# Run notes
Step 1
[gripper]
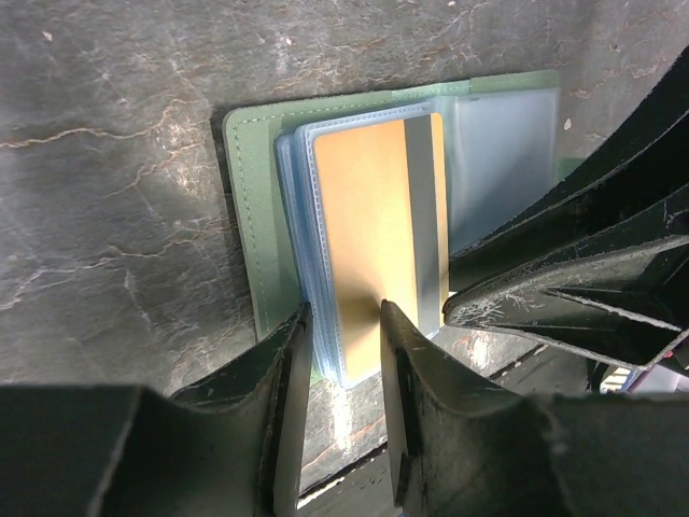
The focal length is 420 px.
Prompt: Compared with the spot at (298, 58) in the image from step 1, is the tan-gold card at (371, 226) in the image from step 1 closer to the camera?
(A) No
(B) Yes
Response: A

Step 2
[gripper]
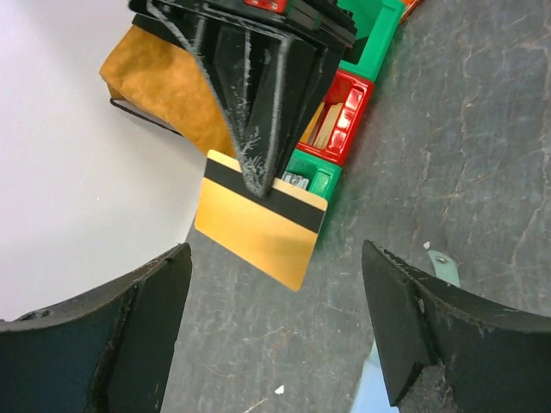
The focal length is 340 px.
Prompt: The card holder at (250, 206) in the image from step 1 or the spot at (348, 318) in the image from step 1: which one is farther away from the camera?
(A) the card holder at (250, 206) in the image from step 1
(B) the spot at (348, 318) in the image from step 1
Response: B

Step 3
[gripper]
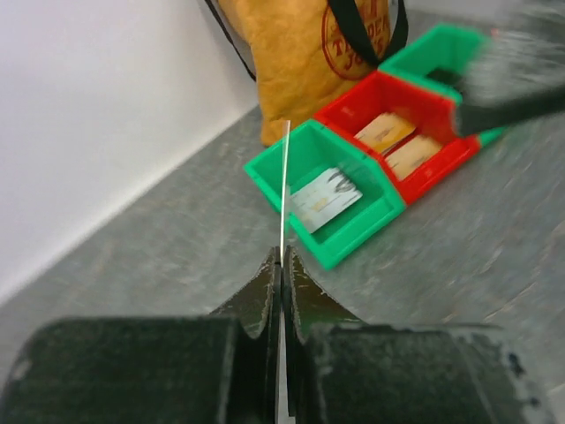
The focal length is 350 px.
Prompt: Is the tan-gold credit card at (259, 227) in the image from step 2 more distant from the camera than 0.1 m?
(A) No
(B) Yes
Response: B

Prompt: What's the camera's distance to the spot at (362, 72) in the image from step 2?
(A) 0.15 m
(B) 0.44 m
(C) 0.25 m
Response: B

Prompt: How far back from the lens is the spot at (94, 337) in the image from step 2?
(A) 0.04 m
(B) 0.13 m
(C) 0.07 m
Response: C

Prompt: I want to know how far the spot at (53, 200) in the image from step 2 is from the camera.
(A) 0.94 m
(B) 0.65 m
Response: B

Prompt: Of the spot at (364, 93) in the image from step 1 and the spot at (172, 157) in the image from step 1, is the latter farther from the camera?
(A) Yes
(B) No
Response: B

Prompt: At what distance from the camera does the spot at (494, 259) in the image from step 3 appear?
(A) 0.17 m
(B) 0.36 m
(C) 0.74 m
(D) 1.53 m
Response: B

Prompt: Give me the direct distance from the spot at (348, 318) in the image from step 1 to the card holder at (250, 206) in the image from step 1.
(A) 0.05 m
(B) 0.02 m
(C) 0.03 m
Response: A

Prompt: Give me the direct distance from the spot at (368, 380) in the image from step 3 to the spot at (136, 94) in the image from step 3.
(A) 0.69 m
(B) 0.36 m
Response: A

